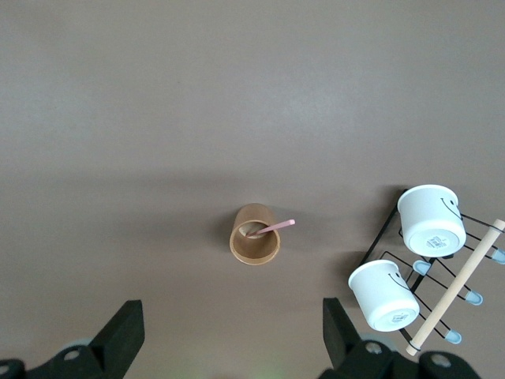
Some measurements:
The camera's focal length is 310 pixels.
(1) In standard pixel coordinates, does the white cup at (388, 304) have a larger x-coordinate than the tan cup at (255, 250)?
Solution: yes
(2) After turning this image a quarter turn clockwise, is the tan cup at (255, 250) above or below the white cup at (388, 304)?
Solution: above
